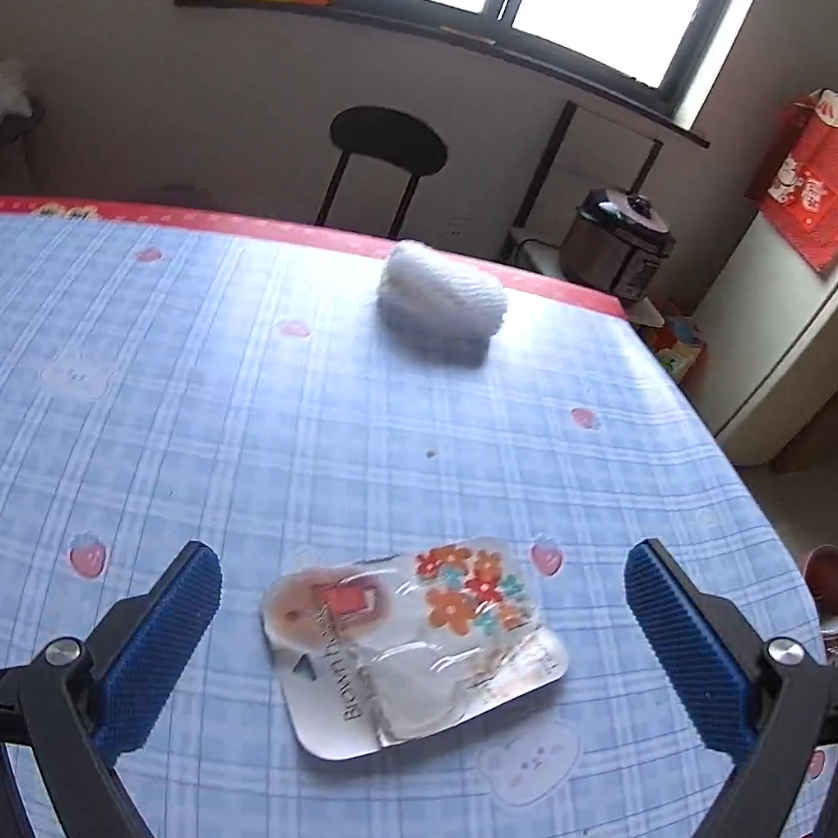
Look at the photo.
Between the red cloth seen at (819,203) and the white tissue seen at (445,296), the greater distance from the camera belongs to the red cloth.
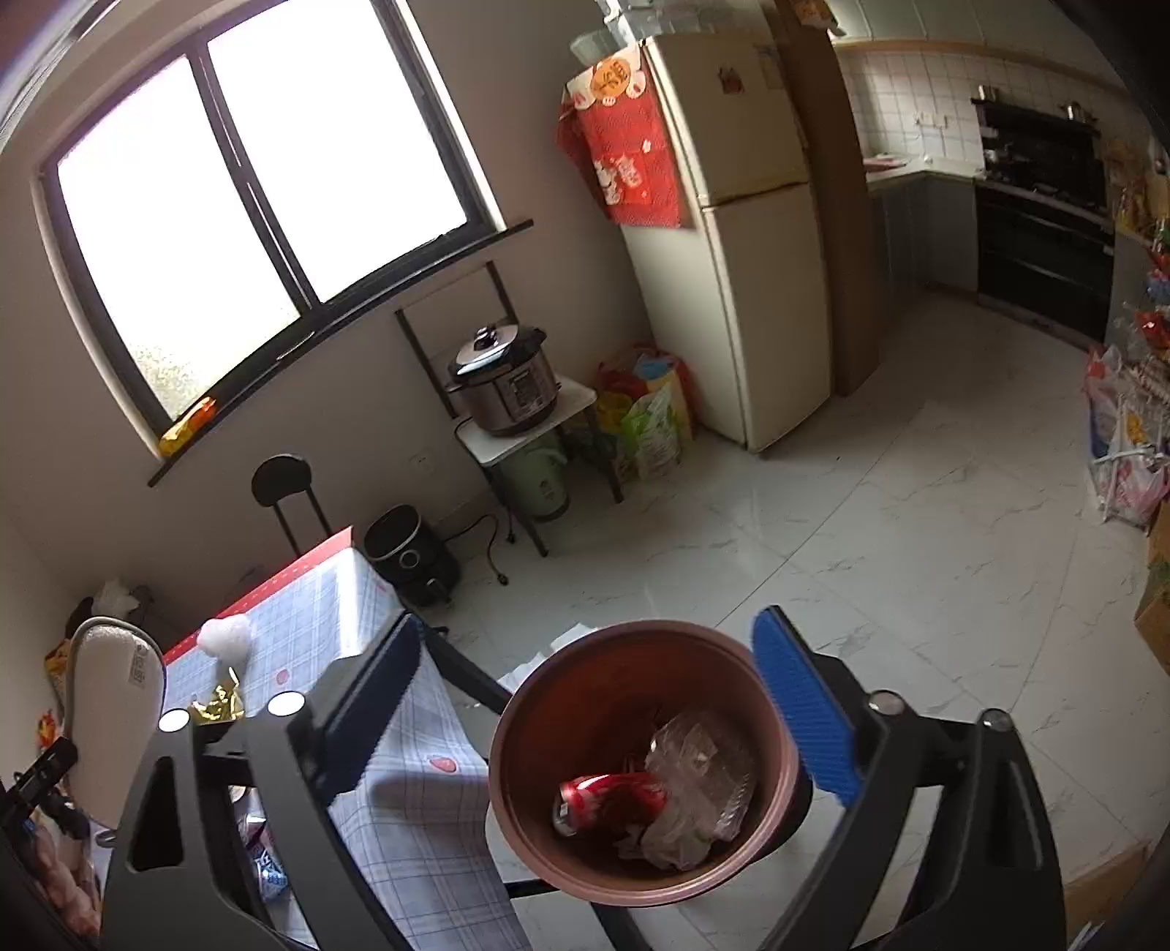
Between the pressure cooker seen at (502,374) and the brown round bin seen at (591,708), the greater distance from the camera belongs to the pressure cooker.
